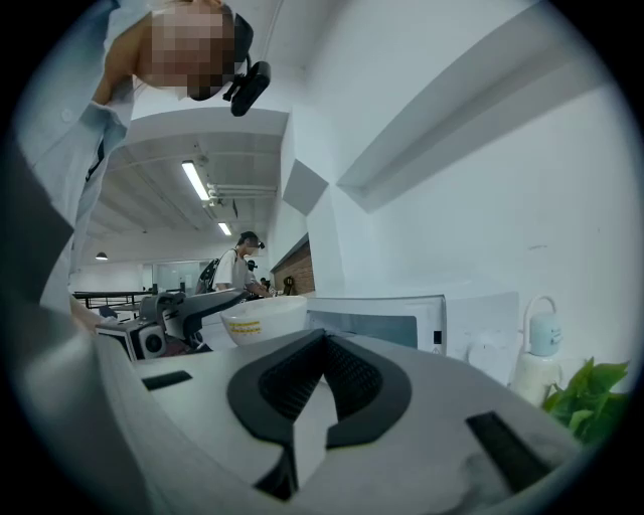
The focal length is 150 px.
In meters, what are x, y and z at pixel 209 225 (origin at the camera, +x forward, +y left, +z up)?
(4.356, 3.790, 0.977)

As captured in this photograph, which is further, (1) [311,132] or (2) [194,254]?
(2) [194,254]

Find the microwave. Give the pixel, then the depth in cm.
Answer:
(377, 327), 50.7 cm

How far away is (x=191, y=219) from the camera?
3606 millimetres

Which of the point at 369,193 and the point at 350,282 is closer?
the point at 350,282

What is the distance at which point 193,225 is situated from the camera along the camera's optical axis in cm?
386.8

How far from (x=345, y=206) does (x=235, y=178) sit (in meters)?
3.033

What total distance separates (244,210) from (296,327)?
439.1 centimetres

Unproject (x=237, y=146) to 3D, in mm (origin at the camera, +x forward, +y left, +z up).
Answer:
(1855, 1302, 1667)

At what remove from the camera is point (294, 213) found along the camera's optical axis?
1.544 meters

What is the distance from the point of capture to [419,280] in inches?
19.05

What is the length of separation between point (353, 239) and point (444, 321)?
19.89 inches

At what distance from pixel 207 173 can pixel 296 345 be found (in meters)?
3.501

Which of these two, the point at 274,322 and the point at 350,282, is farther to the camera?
the point at 350,282

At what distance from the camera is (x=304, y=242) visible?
1566mm

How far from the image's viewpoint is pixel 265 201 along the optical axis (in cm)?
352.7

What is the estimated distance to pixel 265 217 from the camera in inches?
170.52

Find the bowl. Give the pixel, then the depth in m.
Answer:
[264,317], 0.123 m

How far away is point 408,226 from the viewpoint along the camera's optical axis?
513mm
